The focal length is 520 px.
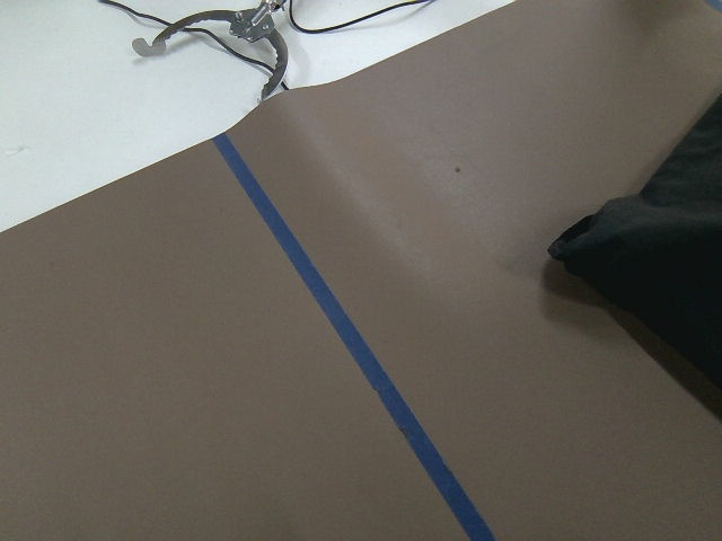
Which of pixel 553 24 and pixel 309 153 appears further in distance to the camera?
pixel 553 24

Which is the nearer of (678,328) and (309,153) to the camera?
(678,328)

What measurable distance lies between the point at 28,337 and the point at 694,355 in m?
0.364

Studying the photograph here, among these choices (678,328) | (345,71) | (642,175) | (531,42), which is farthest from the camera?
(345,71)

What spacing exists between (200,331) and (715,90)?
1.271ft

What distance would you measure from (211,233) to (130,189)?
69 mm

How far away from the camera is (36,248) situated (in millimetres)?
326

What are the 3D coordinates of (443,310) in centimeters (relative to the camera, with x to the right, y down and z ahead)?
(4.6, 2.1, 29.5)

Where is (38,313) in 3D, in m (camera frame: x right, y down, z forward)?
(-0.187, 0.023, 0.304)

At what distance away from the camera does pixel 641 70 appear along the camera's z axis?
1.257ft

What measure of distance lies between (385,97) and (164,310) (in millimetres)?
213

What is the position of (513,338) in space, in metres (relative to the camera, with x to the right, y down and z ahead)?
(0.083, 0.035, 0.285)

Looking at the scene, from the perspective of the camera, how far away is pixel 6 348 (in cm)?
29.4

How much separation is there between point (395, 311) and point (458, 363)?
0.148 ft

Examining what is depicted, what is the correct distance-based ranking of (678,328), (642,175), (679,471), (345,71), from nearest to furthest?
(679,471), (678,328), (642,175), (345,71)

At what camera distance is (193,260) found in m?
0.318

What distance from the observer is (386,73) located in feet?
1.285

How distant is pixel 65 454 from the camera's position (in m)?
0.265

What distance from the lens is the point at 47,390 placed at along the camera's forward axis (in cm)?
28.2

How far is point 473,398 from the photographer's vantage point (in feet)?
0.886

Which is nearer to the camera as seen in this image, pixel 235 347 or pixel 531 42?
pixel 235 347

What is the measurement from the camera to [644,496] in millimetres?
244

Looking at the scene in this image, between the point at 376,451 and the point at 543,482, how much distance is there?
0.080m
